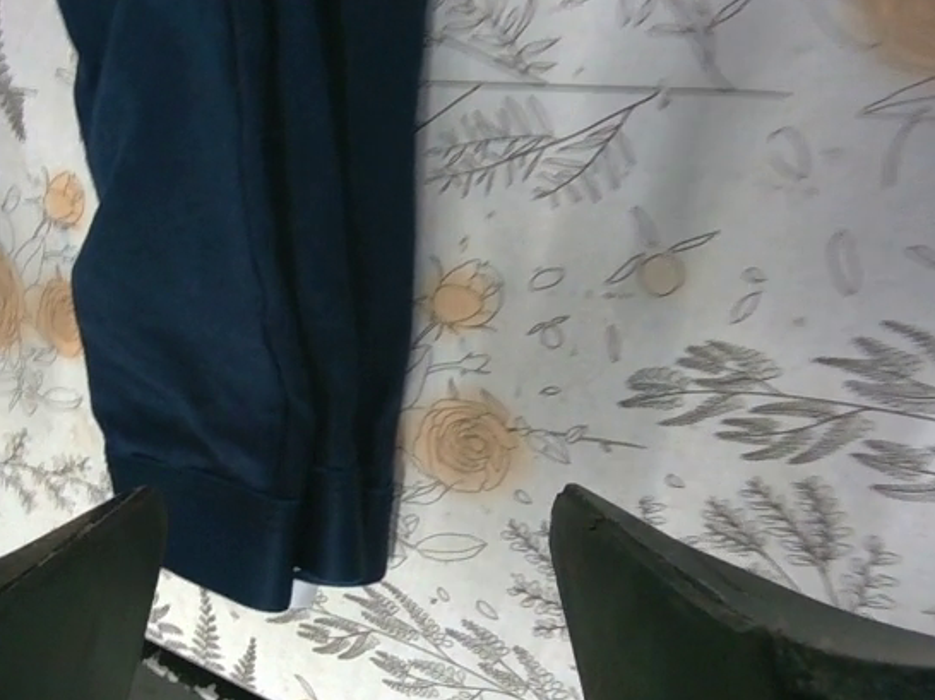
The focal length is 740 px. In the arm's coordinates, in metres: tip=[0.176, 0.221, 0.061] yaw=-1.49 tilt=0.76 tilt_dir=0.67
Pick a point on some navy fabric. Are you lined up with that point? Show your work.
Navy fabric: at (247, 86)
Where the gripper would land if it went straight down: (456, 428)
Offset right in the picture ≈ -0.036 m
Offset up in the picture ≈ 0.083 m
Picture right, in the arm's axes = (cos(yaw), sin(yaw)) = (cos(-1.49), sin(-1.49)) = (0.081, -0.997)
Picture up, in the arm's axes = (-sin(yaw), cos(yaw)) = (0.997, 0.081)
Move = offset right × picture right + offset up × picture up = -0.036 × (0.081, -0.997) + 0.083 × (0.997, 0.081) = (0.080, 0.043) m
Target = tip + move = (0.176, 0.221) + (0.080, 0.043) = (0.256, 0.264) m
Distance to move = √(0.080² + 0.043²) = 0.091 m
Lined up (within 0.02 m)? 0.091 ≥ 0.02, so no
